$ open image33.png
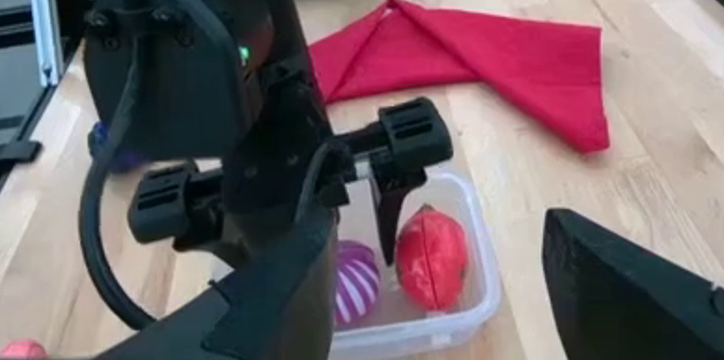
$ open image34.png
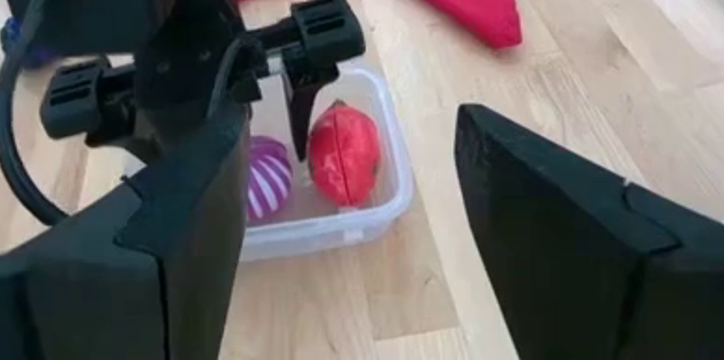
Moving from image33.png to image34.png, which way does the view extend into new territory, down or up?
Down.
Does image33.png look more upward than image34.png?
Yes.
